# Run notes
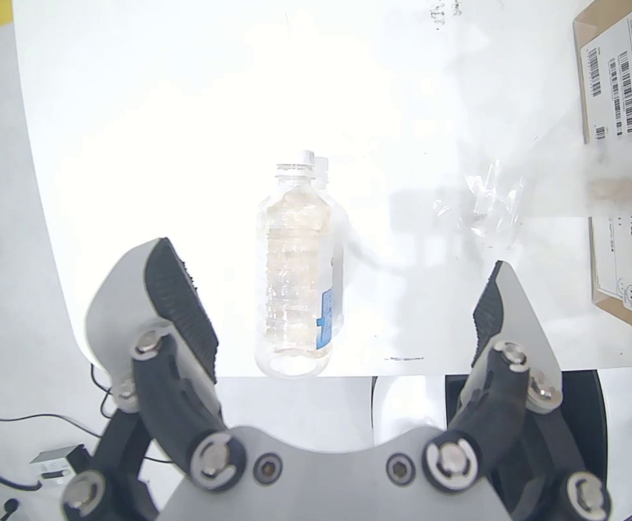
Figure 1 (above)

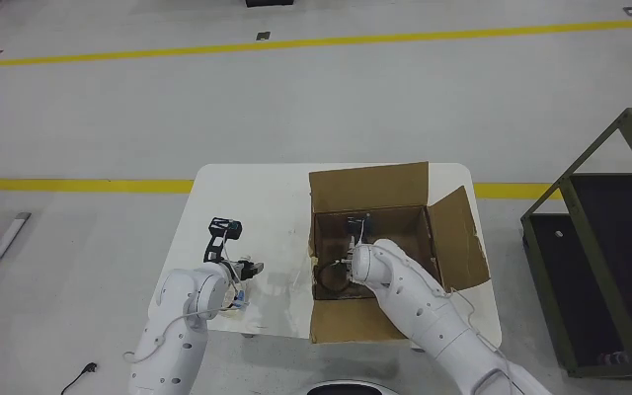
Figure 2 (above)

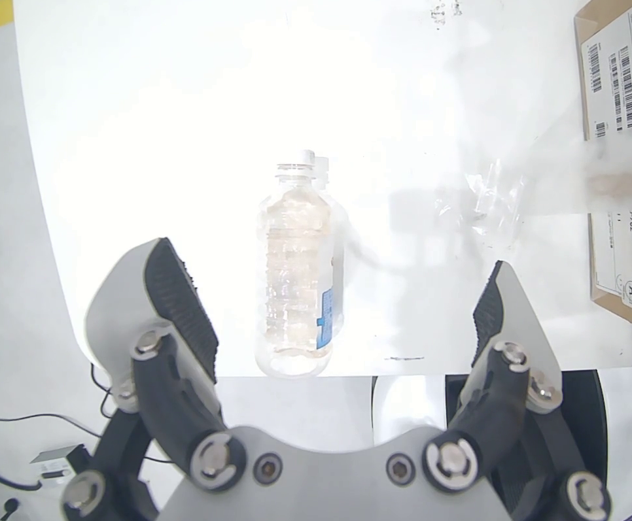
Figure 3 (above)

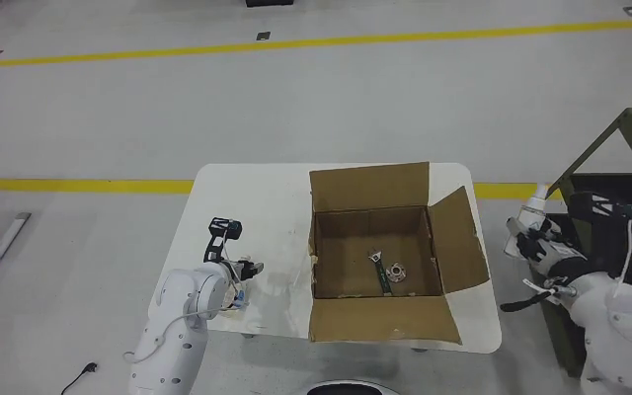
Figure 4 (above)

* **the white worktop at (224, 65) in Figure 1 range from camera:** 26.9cm
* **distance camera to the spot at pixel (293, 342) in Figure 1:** 23.2cm
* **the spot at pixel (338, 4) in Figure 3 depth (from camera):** 24.3cm
